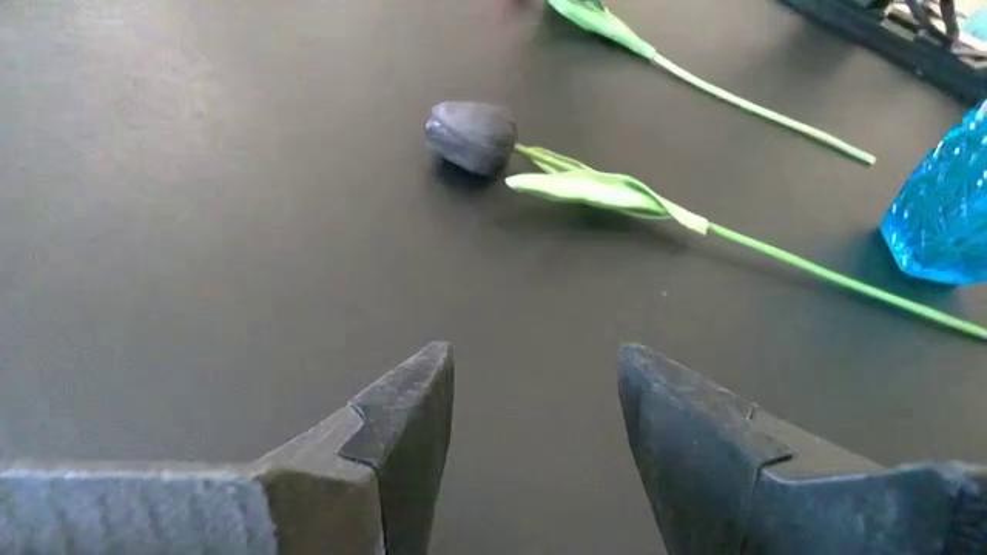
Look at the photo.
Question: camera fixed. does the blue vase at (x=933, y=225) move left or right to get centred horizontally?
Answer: left

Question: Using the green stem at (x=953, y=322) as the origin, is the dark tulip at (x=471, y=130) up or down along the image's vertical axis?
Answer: up

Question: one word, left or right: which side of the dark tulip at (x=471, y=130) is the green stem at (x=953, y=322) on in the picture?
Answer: right

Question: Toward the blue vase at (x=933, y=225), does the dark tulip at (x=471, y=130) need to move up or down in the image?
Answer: down

